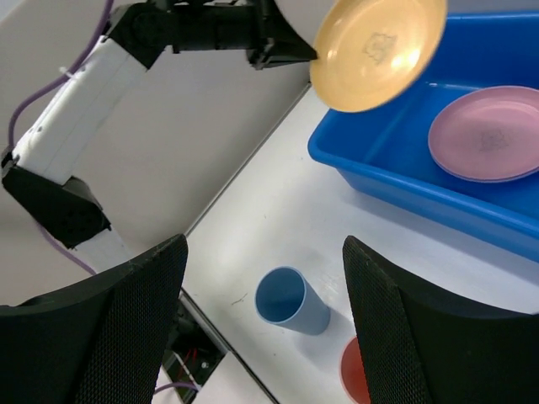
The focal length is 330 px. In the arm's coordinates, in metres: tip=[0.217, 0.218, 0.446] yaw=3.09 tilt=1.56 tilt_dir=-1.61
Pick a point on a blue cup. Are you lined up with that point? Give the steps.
Blue cup: pixel (287, 302)
Spot straight below the gripper: (429, 390)
Error right in the image ~ -0.179 m
Error up in the image ~ 0.135 m
Image right, in the arm's axes = (cos(yaw), sin(yaw)) = (cos(3.09), sin(3.09)) = (-0.999, 0.052)
Image up, in the arm's axes = (-sin(yaw), cos(yaw)) = (-0.052, -0.999)
Move = error right * image right + error up * image up = -0.179 * (-0.999, 0.052) + 0.135 * (-0.052, -0.999) = (0.172, -0.144) m
Goal = tip + move = (0.217, 0.218) + (0.172, -0.144) = (0.389, 0.074) m
Distance to move = sqrt(0.172**2 + (-0.144)**2) = 0.224 m
Lined up (within 0.02 m)? 0.224 >= 0.02, so no
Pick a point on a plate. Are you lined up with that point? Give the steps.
Plate: pixel (375, 45)
Spot straight below the gripper: (429, 390)
Error right in the image ~ 0.076 m (as if seen from straight overhead; perspective puts the point's pixel left of the landing spot)
Error up in the image ~ 0.368 m
Image right, in the arm's axes = (cos(yaw), sin(yaw)) = (cos(3.09), sin(3.09)) = (-0.999, 0.052)
Image up, in the arm's axes = (-sin(yaw), cos(yaw)) = (-0.052, -0.999)
Move = error right * image right + error up * image up = 0.076 * (-0.999, 0.052) + 0.368 * (-0.052, -0.999) = (-0.095, -0.364) m
Goal = tip + move = (0.217, 0.218) + (-0.095, -0.364) = (0.122, -0.146) m
Distance to move = sqrt((-0.095)**2 + (-0.364)**2) = 0.376 m
Lined up (within 0.02 m)? 0.376 >= 0.02, so no
